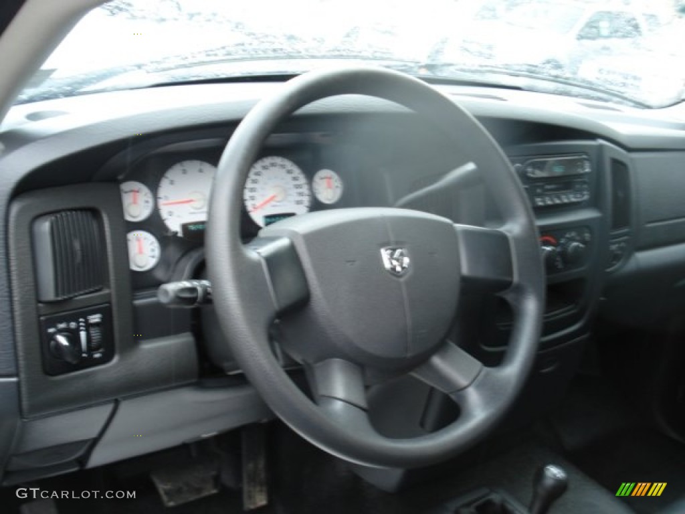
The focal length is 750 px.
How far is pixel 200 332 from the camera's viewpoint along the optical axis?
1540 millimetres

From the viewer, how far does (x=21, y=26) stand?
96cm

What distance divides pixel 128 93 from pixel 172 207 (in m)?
0.27

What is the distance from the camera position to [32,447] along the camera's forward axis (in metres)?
1.39

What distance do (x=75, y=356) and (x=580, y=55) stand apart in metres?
1.85

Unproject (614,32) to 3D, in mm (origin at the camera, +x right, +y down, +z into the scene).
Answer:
(879, -726, 2424)

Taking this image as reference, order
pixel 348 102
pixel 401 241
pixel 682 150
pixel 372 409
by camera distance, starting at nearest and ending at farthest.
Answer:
1. pixel 401 241
2. pixel 348 102
3. pixel 372 409
4. pixel 682 150

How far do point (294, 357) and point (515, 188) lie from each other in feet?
1.66

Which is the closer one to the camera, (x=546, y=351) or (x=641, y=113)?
(x=546, y=351)

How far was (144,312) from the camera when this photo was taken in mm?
1441

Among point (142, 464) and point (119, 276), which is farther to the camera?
point (142, 464)

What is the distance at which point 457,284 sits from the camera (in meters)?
1.28

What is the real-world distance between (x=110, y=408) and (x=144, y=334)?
153mm

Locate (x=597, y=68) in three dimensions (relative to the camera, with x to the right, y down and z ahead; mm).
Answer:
(838, -619, 2463)

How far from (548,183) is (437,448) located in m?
0.88

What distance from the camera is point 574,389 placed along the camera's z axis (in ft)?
8.09

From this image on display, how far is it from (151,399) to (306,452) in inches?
25.5

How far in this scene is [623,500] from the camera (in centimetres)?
210

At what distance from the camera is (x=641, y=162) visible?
2.09 m

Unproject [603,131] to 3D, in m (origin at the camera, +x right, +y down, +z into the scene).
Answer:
(0.67, -0.32, 1.94)

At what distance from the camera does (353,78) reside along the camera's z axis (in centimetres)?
121

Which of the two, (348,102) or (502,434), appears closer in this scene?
(348,102)

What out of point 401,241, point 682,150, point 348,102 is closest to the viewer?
point 401,241
